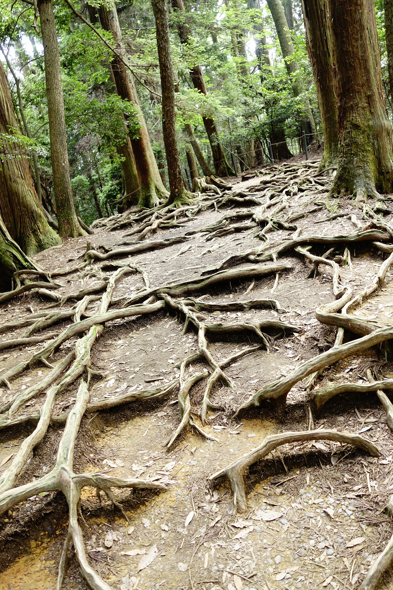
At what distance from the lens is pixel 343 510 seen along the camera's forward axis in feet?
7.88

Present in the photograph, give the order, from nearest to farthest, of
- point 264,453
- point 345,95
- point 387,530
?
point 387,530, point 264,453, point 345,95

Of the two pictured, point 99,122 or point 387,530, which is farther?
point 99,122

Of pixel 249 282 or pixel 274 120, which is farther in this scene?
pixel 274 120

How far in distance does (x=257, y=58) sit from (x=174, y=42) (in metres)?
8.78

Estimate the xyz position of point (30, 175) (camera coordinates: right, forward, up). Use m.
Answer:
(-4.28, 10.84, 3.08)

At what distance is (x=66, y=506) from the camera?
2777 millimetres

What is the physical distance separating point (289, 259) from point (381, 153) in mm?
3388

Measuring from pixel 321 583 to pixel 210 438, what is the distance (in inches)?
52.2

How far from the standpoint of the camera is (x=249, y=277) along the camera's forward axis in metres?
5.95

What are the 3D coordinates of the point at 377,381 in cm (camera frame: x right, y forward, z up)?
(130, 304, -62)

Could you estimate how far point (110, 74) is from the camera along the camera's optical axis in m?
16.0

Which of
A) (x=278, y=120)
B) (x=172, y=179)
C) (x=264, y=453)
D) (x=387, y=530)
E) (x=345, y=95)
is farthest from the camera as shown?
(x=278, y=120)

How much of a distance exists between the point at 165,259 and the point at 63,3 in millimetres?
10214

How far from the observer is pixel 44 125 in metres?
17.7

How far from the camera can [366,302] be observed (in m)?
4.36

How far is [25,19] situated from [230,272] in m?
14.5

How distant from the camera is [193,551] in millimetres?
2408

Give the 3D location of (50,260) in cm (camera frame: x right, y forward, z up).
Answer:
(-329, 952, 78)

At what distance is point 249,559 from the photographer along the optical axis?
2.28 metres

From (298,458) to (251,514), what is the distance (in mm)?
492

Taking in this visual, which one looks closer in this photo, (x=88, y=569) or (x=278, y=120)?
(x=88, y=569)

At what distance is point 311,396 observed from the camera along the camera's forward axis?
318 cm
